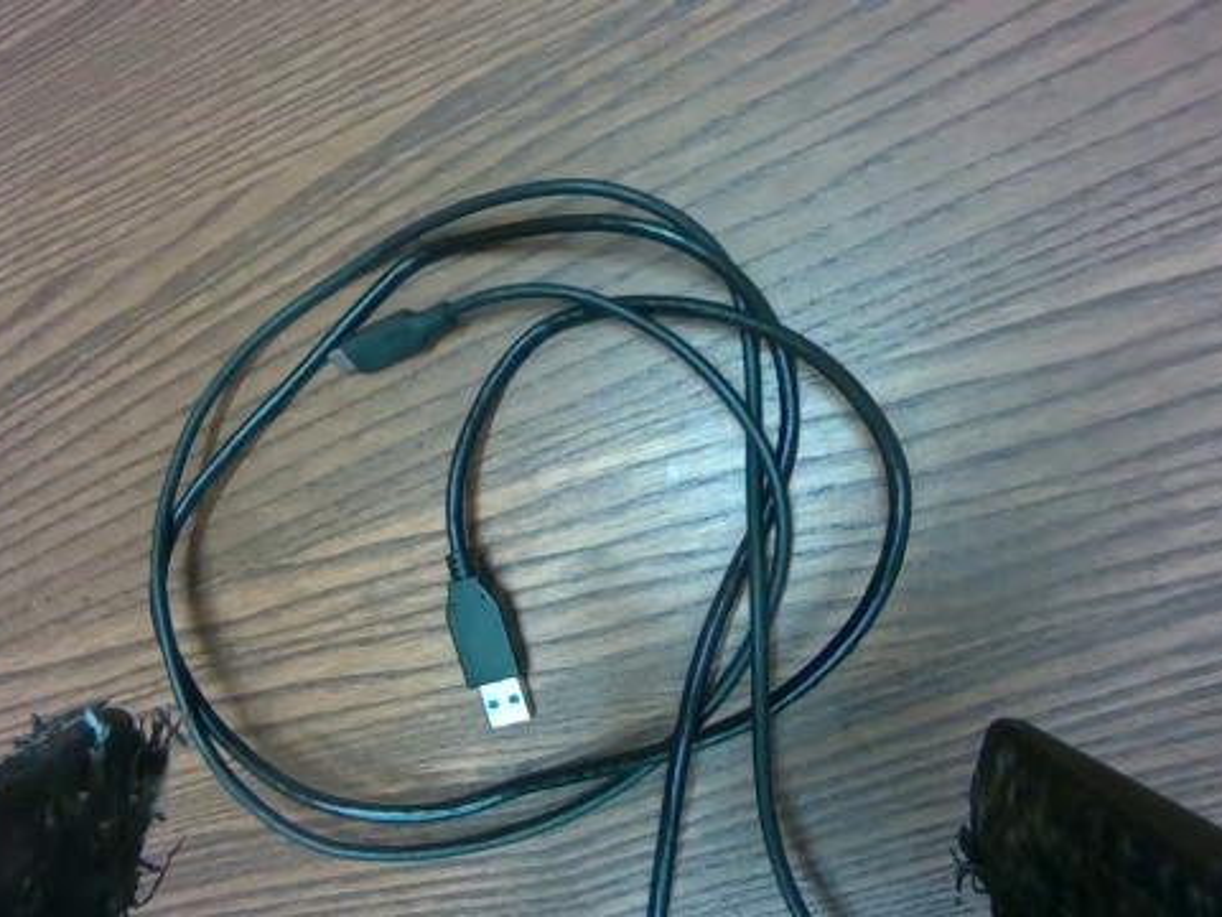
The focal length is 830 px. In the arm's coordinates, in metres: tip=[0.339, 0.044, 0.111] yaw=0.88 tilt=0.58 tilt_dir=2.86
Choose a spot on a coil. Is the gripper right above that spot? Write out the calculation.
Coil: pixel (456, 500)
Spot straight below the gripper: (694, 640)
Gap right in the picture: about -0.066 m
Gap up in the picture: about 0.035 m
Picture right, in the arm's axes = (cos(yaw), sin(yaw)) = (cos(0.88), sin(0.88)) = (0.637, 0.771)
Picture up, in the arm's axes = (-sin(yaw), cos(yaw)) = (-0.771, 0.637)
Move = gap right * picture right + gap up * picture up = -0.066 * (0.637, 0.771) + 0.035 * (-0.771, 0.637) = (-0.069, -0.029) m
New position = tip + move = (0.339, 0.044) + (-0.069, -0.029) = (0.270, 0.015) m
Distance to move = sqrt((-0.069)^2 + (-0.029)^2) = 0.075 m
Lined up (within 0.02 m)? 0.075 >= 0.02, so no
